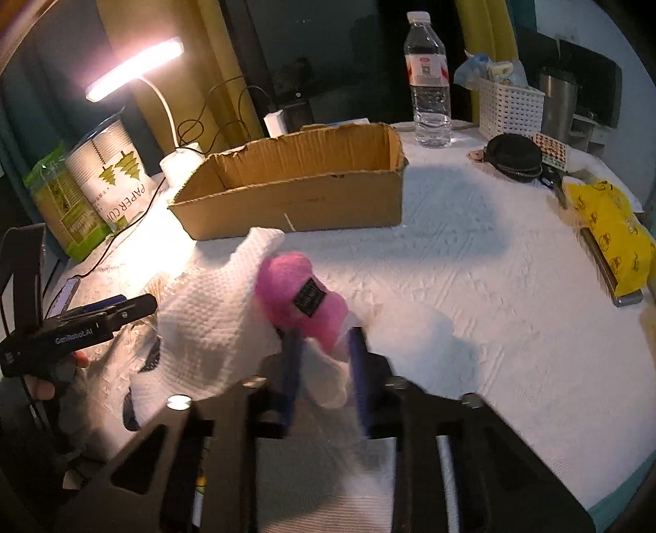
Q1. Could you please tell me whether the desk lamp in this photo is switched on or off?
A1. The desk lamp is switched on and glowing brightly.

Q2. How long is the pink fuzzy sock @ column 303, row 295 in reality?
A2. About 0.073 meters.

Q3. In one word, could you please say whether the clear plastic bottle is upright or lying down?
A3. Upright

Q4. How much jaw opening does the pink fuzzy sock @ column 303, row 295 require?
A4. About 0.043 meters.

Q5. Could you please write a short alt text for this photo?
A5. A gripper reaches toward a pink fuzzy item and white cloth on a cluttered table with a cardboard box behind.

